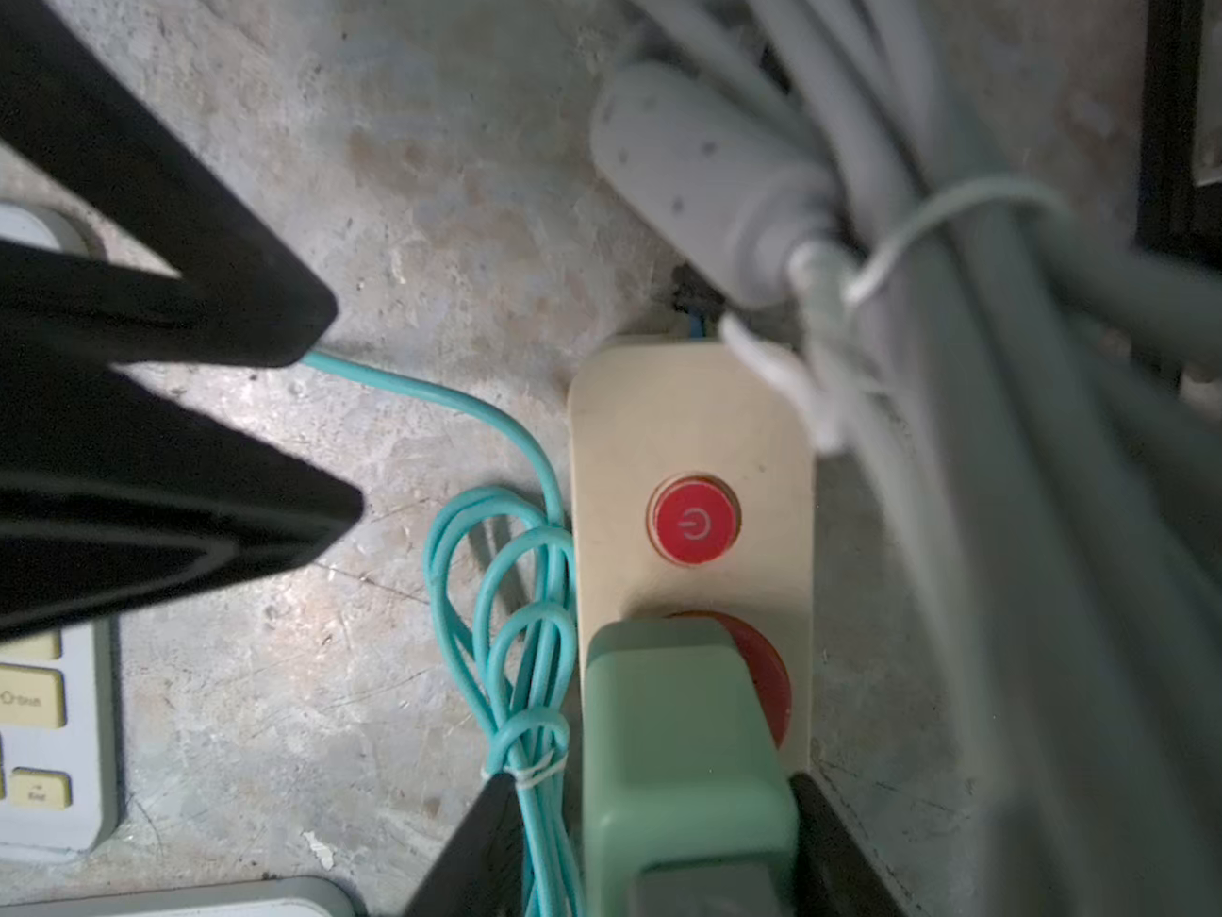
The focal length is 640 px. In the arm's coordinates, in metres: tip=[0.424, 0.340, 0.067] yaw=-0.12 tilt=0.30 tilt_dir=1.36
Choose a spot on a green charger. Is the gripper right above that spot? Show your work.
Green charger: pixel (679, 732)
Spot straight below the gripper: (635, 812)
Gap right in the picture ≈ 0.006 m
Gap up in the picture ≈ 0.018 m
Picture right, in the arm's axes = (cos(yaw), sin(yaw)) = (cos(-0.12), sin(-0.12)) = (0.993, -0.120)
Picture up, in the arm's axes = (-sin(yaw), cos(yaw)) = (0.120, 0.993)
Move = gap right * picture right + gap up * picture up = 0.006 * (0.993, -0.120) + 0.018 * (0.120, 0.993) = (0.008, 0.017) m
Target = tip + move = (0.424, 0.340) + (0.008, 0.017) = (0.432, 0.357) m
Length of the move = sqrt(0.008^2 + 0.017^2) = 0.019 m
Lined up (within 0.02 m)? 0.019 < 0.02, so yes
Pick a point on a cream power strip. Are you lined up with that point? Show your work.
Cream power strip: pixel (688, 421)
Spot straight below the gripper: (635, 812)
Gap right in the picture ≈ 0.011 m
Gap up in the picture ≈ 0.052 m
Picture right, in the arm's axes = (cos(yaw), sin(yaw)) = (cos(-0.12), sin(-0.12)) = (0.993, -0.120)
Picture up, in the arm's axes = (-sin(yaw), cos(yaw)) = (0.120, 0.993)
Move = gap right * picture right + gap up * picture up = 0.011 * (0.993, -0.120) + 0.052 * (0.120, 0.993) = (0.017, 0.050) m
Target = tip + move = (0.424, 0.340) + (0.017, 0.050) = (0.441, 0.390) m
Length of the move = sqrt(0.017^2 + 0.050^2) = 0.053 m
Lined up (within 0.02 m)? 0.053 >= 0.02, so no
